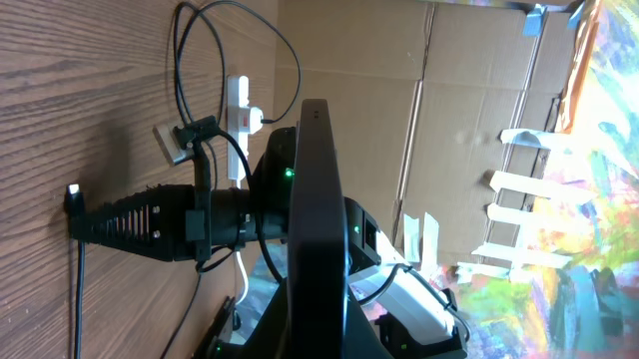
need distance pixel 236,33 to pixel 446,173
(Unit: cm)
77.3
Estimate the camera's range to pixel 252,180. (Unit: cm)
33.1
Give me the range from the camera to pixel 471,167. (Unit: cm)
105.6
Of the two, pixel 446,173 and pixel 121,253, which one is farther back?
pixel 446,173
Quick check: how far is pixel 252,180 from pixel 471,167? (Unit: cm)
92.0
the depth at pixel 109,273? (Unit: cm)
33.7
distance from pixel 156,65 to pixel 121,253? (Unit: cm)
22.2
Which sits further from the lens, pixel 236,33 or pixel 156,65?
pixel 236,33
